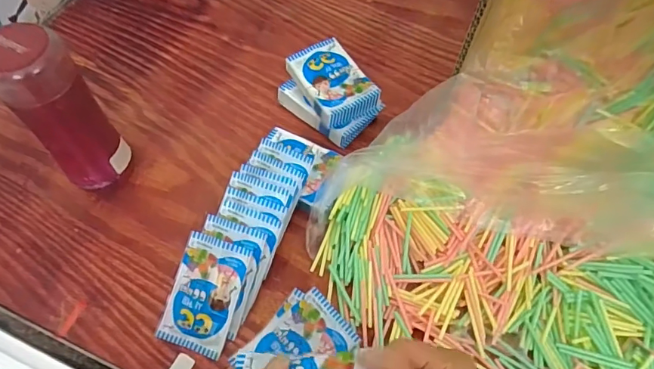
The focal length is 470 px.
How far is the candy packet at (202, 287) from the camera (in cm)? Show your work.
Opposite edges: (223, 241), (186, 349)
Actual span ≈ 10.7 cm
Apparent span = √((223 - 186)² + (349 - 241)²) = 114 px
Distance from the camera = focal length · actual span / apparent span = 470 · 10.7 / 114 = 44.1 cm
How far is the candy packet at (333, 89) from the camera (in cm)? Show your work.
Opposite edges: (312, 45), (356, 118)
Actual span ≈ 10.1 cm
Apparent span = √((356 - 312)² + (118 - 45)²) = 85 px
Distance from the camera = focal length · actual span / apparent span = 470 · 10.1 / 85 = 55.8 cm
